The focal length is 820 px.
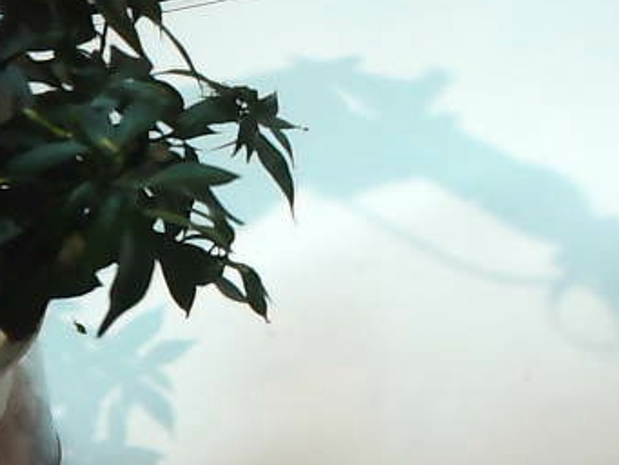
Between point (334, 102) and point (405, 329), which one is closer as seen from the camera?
point (405, 329)

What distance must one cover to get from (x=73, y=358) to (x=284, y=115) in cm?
27.6

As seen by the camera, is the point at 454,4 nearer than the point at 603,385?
No

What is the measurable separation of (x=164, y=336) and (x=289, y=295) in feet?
0.284

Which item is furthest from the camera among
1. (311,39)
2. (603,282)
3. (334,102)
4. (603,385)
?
(311,39)

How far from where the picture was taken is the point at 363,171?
2.061ft

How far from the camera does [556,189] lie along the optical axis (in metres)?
0.641

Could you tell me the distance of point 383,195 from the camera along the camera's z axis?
61.3cm

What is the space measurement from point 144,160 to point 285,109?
47.9cm

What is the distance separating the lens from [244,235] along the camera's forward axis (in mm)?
566

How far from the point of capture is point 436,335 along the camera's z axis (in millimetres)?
525

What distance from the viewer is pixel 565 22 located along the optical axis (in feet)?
2.676

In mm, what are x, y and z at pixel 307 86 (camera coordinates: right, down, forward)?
(-2, -122, 694)

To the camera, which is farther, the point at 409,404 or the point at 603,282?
the point at 603,282

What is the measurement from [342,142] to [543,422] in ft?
0.874

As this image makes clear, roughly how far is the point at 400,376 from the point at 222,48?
1.160 feet

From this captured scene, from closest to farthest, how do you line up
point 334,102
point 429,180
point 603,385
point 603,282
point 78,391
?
point 78,391 → point 603,385 → point 603,282 → point 429,180 → point 334,102

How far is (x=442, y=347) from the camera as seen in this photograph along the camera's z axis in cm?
51.9

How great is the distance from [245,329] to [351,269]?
0.293 feet

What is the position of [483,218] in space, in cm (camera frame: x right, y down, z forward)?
(12.7, -1.0, 60.7)

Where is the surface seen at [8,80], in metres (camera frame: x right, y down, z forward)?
(-0.074, -0.037, 0.202)

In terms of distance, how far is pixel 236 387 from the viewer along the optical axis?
0.479 meters

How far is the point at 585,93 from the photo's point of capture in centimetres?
73.6
